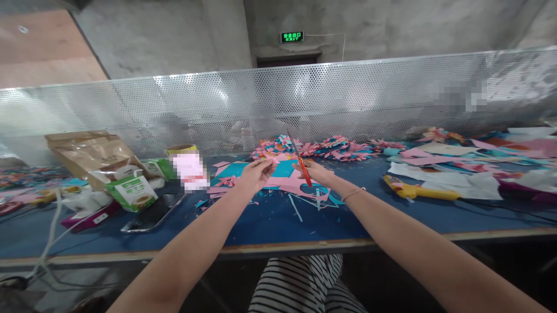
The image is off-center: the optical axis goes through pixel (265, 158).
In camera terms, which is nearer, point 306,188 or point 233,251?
point 233,251

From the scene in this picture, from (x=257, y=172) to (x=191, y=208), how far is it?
212 millimetres

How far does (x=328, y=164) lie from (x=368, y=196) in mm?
309

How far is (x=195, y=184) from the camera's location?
45.6 cm

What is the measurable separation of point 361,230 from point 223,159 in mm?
635

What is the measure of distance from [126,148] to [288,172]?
56.0 centimetres

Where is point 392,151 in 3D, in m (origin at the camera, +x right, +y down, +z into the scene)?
(0.537, -0.037, 0.594)

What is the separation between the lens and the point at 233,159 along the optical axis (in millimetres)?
709

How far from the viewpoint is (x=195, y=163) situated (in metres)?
0.461

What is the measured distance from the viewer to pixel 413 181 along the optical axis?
0.403 metres

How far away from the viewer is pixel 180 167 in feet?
1.455

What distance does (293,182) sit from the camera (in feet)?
1.420

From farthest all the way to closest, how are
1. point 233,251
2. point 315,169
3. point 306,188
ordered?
point 306,188 → point 315,169 → point 233,251

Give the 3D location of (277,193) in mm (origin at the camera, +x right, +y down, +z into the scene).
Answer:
(34, 128, 391)

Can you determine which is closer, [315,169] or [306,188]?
[315,169]

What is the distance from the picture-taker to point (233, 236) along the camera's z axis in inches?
10.51

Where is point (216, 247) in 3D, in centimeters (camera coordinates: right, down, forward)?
(-7.9, 19.2, 22.9)

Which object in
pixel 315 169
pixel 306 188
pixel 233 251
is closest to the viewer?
pixel 233 251

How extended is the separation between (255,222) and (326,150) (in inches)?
20.26

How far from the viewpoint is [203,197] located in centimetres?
39.3

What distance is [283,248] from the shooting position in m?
0.245

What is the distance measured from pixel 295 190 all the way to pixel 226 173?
0.281m
